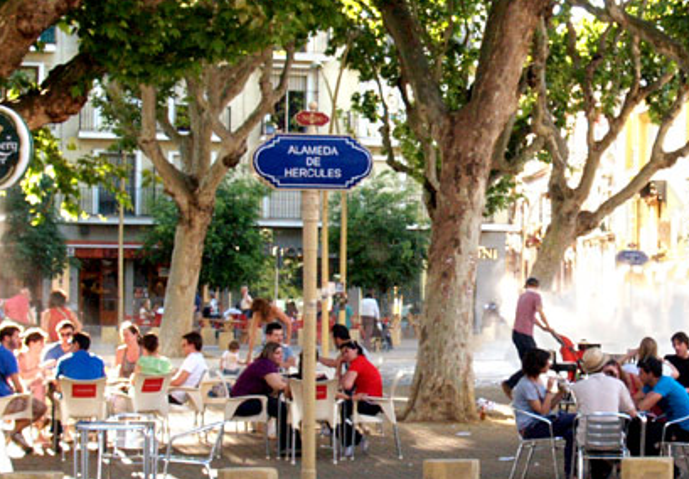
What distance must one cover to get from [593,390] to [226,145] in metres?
17.4

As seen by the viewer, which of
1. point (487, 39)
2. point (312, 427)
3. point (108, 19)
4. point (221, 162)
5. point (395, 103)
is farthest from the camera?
point (395, 103)

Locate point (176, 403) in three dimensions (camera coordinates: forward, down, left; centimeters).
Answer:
(2029, 200, 205)

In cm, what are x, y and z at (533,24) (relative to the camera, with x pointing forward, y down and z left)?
(2152, -276, -242)

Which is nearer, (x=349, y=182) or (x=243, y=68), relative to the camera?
(x=349, y=182)

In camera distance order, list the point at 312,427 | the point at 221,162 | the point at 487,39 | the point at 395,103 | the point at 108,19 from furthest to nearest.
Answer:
the point at 395,103
the point at 221,162
the point at 487,39
the point at 108,19
the point at 312,427

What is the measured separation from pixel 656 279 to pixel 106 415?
45.1 metres

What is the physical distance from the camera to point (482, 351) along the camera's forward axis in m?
47.8

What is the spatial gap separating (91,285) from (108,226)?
2.60 m

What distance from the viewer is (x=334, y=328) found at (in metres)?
19.4

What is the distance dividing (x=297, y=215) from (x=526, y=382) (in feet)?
160

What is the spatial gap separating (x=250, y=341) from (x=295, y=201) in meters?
35.7

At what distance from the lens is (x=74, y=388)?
16.6 meters

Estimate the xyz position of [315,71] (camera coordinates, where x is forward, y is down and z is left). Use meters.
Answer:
(63.40, -6.39, 1.09)

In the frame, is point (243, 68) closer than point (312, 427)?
No

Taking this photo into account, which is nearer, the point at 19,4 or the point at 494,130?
the point at 19,4

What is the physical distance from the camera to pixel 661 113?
1364 inches

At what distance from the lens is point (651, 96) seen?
33647mm

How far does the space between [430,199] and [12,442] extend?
766 cm

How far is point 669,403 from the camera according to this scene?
15872 mm

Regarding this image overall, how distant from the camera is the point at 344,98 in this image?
6359cm

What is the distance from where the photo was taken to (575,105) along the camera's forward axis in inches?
1405

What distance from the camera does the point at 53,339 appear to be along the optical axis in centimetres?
2346
